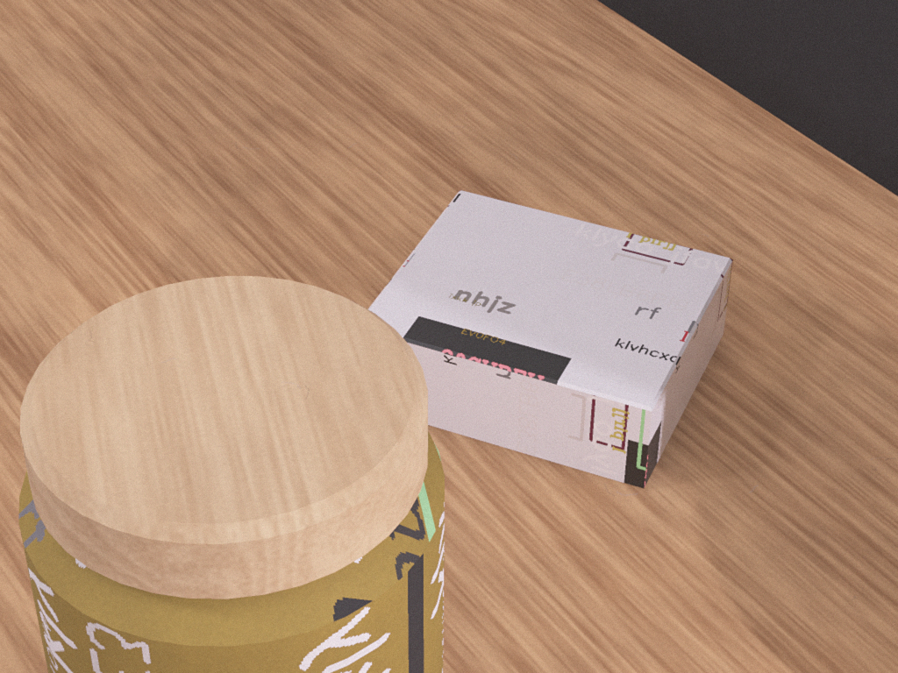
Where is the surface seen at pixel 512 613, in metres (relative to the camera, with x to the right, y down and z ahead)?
(0.016, 0.068, 0.444)

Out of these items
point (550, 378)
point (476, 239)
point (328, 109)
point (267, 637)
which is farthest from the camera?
point (328, 109)

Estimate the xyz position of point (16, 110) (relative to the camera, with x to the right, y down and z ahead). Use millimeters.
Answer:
(-148, -77, 623)

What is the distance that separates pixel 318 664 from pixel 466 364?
0.704 feet

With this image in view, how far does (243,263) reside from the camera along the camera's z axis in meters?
0.556

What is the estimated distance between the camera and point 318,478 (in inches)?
10.21

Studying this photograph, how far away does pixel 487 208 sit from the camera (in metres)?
0.529

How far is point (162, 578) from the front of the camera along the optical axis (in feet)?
0.843

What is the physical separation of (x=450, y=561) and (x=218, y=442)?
20.0 cm

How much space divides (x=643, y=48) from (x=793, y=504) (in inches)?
9.37

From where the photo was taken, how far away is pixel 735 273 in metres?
0.553

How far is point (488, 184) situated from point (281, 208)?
0.222ft

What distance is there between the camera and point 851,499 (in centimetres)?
47.7

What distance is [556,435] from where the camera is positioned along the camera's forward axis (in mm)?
480

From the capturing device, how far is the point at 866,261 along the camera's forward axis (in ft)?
1.833

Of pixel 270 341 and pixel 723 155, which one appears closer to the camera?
pixel 270 341

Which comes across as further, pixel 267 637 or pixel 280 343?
pixel 280 343
